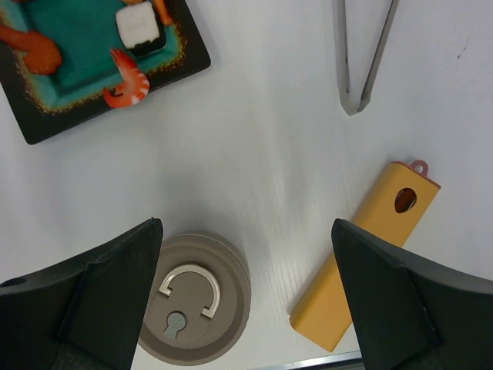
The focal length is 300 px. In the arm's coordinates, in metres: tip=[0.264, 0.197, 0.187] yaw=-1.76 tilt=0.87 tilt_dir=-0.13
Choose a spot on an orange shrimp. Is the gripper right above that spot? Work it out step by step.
Orange shrimp: at (128, 85)
Where the gripper would land: (258, 205)
Offset right in the image ≈ -0.127 m
Offset up in the image ≈ 0.120 m
Image right, in the arm's axes = (cos(yaw), sin(yaw)) = (cos(-1.76), sin(-1.76)) = (-0.188, -0.982)
Image up, in the arm's axes = (-sin(yaw), cos(yaw)) = (0.982, -0.188)
Move = offset right × image right + offset up × image up = -0.127 × (-0.188, -0.982) + 0.120 × (0.982, -0.188) = (0.142, 0.102) m
New position = tip + move = (0.264, 0.197) + (0.142, 0.102) = (0.406, 0.299) m
Distance to move = √(0.142² + 0.102²) = 0.175 m
Lined up (within 0.02 m)? 0.175 ≥ 0.02, so no
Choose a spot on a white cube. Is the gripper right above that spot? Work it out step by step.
White cube: at (138, 27)
Where the gripper would land: (258, 205)
Offset right in the image ≈ -0.116 m
Offset up in the image ≈ 0.176 m
Image right, in the arm's axes = (cos(yaw), sin(yaw)) = (cos(-1.76), sin(-1.76)) = (-0.188, -0.982)
Image up, in the arm's axes = (-sin(yaw), cos(yaw)) = (0.982, -0.188)
Move = offset right × image right + offset up × image up = -0.116 × (-0.188, -0.982) + 0.176 × (0.982, -0.188) = (0.195, 0.081) m
New position = tip + move = (0.264, 0.197) + (0.195, 0.081) = (0.459, 0.278) m
Distance to move = √(0.195² + 0.081²) = 0.211 m
Lined up (within 0.02 m)? 0.211 ≥ 0.02, so no
